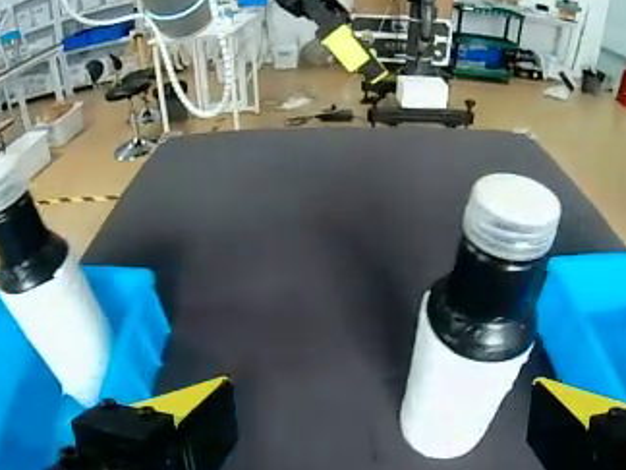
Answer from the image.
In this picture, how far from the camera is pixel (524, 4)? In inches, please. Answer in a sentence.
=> In this image, the depth of pixel (524, 4) is roughly 137.8 inches.
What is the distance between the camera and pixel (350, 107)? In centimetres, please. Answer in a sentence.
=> Looking through the camera, pixel (350, 107) is about 285.3 centimetres away.
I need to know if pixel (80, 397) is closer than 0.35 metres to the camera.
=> Yep
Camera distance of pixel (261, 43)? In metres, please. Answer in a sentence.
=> Pixel (261, 43) has a depth from the camera of 3.726 metres.
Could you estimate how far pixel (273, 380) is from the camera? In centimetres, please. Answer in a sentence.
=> The camera is separated from pixel (273, 380) by 31.1 centimetres.
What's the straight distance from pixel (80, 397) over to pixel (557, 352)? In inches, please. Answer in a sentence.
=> The distance of pixel (80, 397) from pixel (557, 352) is about 15.4 inches.
